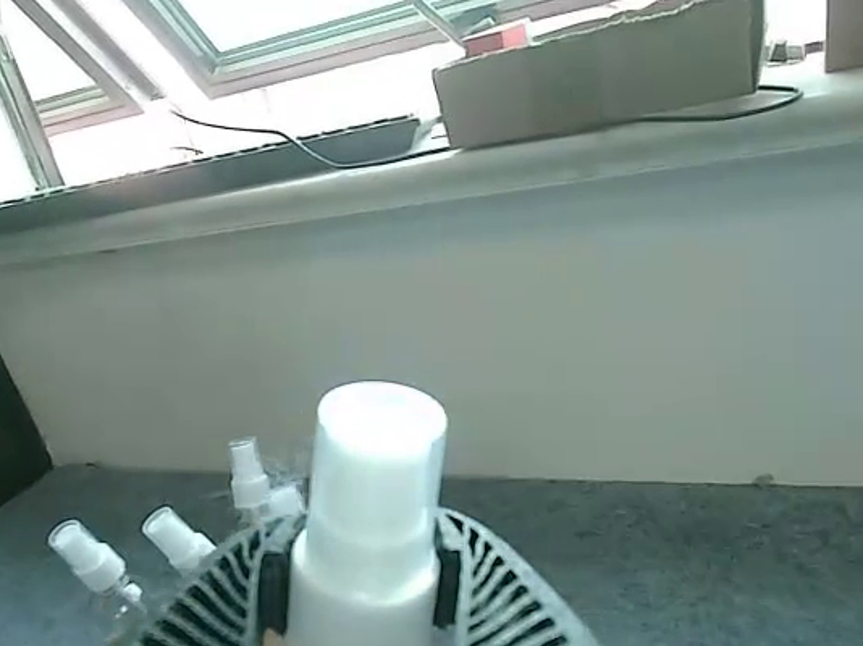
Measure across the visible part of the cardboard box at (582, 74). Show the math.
Actual size ≈ 17.2 cm
Edges: (442, 106), (763, 34)
Size in the image = √((763 − 442)² + (106 − 34)²) = 329 px
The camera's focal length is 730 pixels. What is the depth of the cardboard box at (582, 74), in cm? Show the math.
Depth = focal length × actual size / size in the image = 730 × 17.2 / 329 = 38.2 cm
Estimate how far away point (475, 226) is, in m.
0.506
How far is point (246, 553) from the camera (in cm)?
11.6
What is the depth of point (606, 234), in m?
0.477
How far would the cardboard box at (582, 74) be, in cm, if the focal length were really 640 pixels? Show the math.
Depth = focal length × actual size / size in the image = 640 × 17.2 / 329 = 33.5 cm
